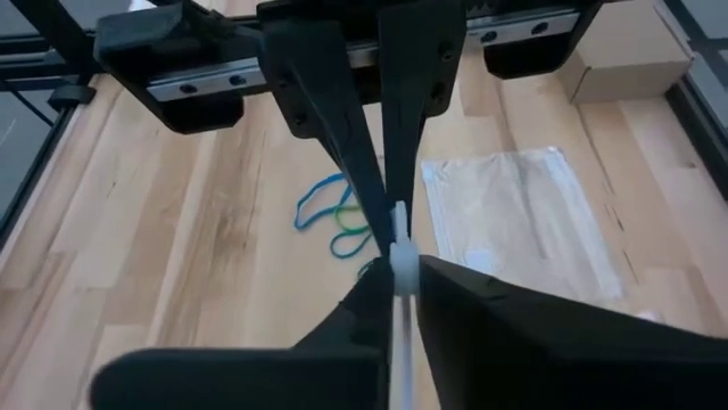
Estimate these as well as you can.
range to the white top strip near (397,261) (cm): 10.3
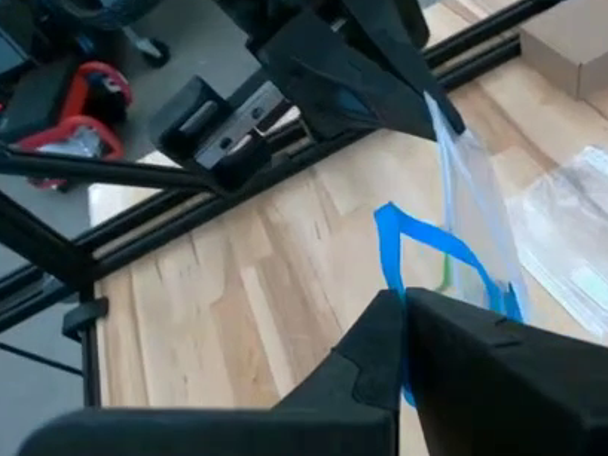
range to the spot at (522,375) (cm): 5.3
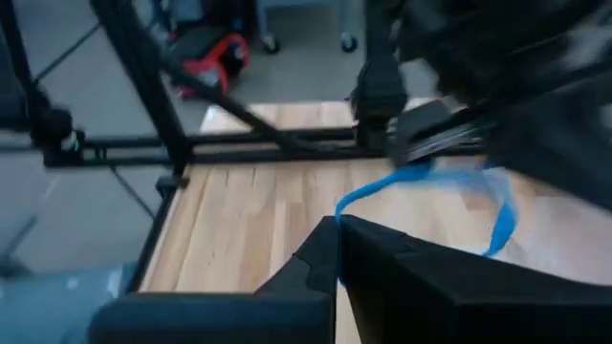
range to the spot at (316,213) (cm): 50.8
